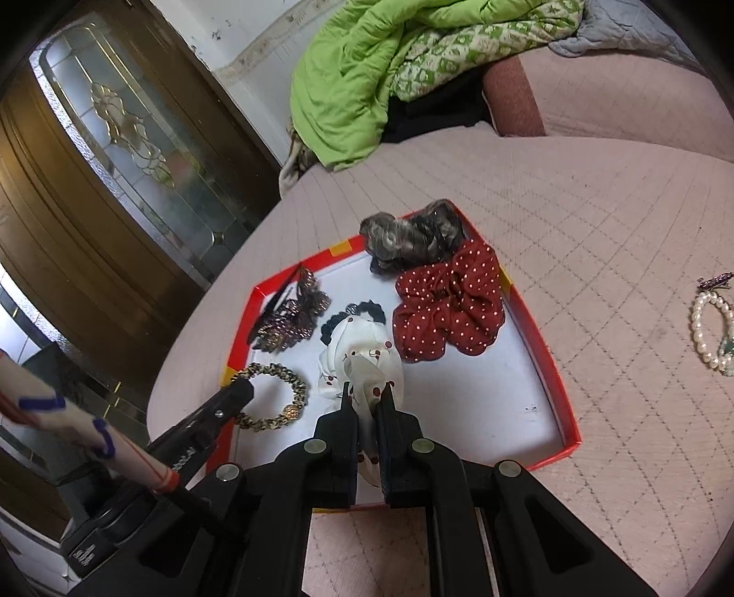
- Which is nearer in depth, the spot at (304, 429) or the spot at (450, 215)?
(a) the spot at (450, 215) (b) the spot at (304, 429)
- (b)
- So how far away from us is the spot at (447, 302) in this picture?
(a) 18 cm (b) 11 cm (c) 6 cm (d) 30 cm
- (a)
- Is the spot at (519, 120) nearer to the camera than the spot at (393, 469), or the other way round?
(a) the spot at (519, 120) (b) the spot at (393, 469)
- (b)
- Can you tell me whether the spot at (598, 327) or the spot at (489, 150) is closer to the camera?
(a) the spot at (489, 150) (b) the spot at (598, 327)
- (b)
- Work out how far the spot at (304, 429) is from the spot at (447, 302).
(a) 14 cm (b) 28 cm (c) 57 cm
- (a)
